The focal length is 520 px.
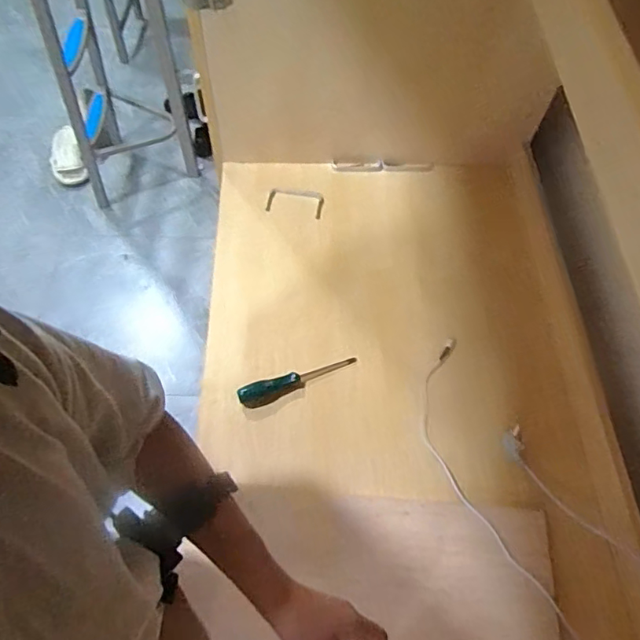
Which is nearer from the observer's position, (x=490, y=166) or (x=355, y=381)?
(x=355, y=381)

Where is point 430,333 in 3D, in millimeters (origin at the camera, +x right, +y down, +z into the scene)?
(181, 23, 855)

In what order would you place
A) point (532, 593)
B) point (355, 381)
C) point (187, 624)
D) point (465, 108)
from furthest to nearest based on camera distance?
point (465, 108) > point (355, 381) > point (532, 593) > point (187, 624)

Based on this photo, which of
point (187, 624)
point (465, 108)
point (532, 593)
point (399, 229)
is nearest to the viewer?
point (187, 624)

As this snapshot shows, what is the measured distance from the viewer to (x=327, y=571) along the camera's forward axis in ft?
2.222

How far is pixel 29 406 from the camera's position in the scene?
25.7cm

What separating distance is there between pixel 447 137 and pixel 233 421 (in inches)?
29.96

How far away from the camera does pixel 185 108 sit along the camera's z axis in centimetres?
202.0

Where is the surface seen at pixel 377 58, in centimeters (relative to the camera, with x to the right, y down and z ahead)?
(11.6, -53.0, 105.5)

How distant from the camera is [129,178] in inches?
75.10

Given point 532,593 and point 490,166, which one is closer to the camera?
point 532,593

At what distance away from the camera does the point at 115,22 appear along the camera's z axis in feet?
7.350

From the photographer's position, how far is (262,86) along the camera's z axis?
1.145 metres

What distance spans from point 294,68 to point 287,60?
0.074ft

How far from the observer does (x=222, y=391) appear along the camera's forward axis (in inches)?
30.95

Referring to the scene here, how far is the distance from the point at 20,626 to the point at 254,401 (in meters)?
0.578

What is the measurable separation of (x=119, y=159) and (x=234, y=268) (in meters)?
1.316

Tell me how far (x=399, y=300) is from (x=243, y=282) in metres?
0.273

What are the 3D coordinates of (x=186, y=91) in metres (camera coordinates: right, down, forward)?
(-0.511, -0.876, 1.996)

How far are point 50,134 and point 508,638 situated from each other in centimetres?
217.4

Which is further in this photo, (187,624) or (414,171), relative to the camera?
(414,171)

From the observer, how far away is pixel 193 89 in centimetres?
197.8

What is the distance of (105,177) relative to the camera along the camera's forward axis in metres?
1.871
